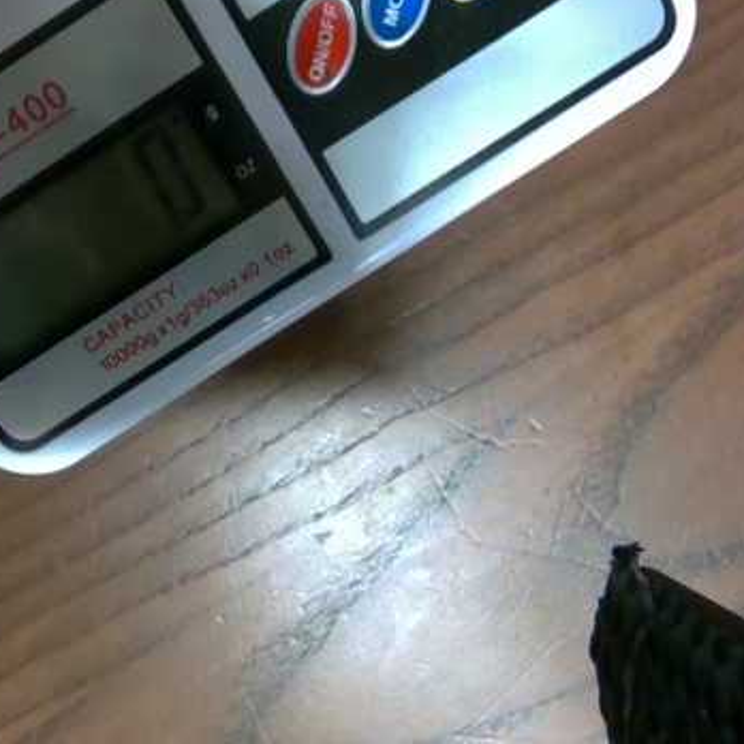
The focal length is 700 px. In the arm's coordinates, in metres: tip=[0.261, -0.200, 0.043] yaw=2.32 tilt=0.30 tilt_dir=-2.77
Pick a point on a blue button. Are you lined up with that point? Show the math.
Blue button: at (383, 16)
Where the gripper would land: (247, 472)
Error right in the image ≈ 0.020 m
Error up in the image ≈ 0.085 m
Image right, in the arm's axes = (cos(yaw), sin(yaw)) = (cos(2.32), sin(2.32)) = (-0.681, 0.732)
Image up, in the arm's axes = (-sin(yaw), cos(yaw)) = (-0.732, -0.681)
Move = error right × image right + error up × image up = 0.020 × (-0.681, 0.732) + 0.085 × (-0.732, -0.681) = (-0.076, -0.043) m
New position = tip + move = (0.261, -0.200) + (-0.076, -0.043) = (0.185, -0.243) m
Length of the move = √((-0.076)² + (-0.043)²) = 0.087 m
Lined up (within 0.02 m)? 0.087 ≥ 0.02, so no
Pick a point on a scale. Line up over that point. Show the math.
Scale: at (84, 167)
Where the gripper would land: (247, 472)
Error right in the image ≈ -0.028 m
Error up in the image ≈ 0.061 m
Image right, in the arm's axes = (cos(yaw), sin(yaw)) = (cos(2.32), sin(2.32)) = (-0.681, 0.732)
Image up, in the arm's axes = (-sin(yaw), cos(yaw)) = (-0.732, -0.681)
Move = error right × image right + error up × image up = -0.028 × (-0.681, 0.732) + 0.061 × (-0.732, -0.681) = (-0.026, -0.062) m
New position = tip + move = (0.261, -0.200) + (-0.026, -0.062) = (0.235, -0.262) m
Length of the move = √((-0.026)² + (-0.062)²) = 0.067 m
Lined up before the move (within 0.02 m)? 0.067 ≥ 0.02, so no
